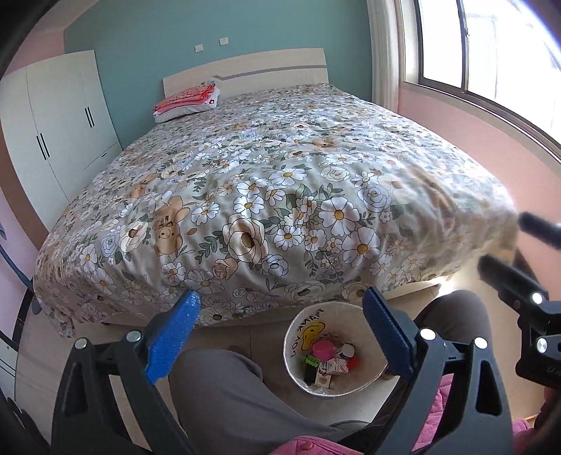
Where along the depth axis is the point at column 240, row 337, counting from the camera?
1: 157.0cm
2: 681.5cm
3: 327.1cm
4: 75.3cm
4
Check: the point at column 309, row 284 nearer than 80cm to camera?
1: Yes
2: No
1
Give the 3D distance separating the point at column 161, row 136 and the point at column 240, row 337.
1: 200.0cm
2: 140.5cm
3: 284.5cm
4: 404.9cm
2
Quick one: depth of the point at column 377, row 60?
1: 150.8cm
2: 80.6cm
1
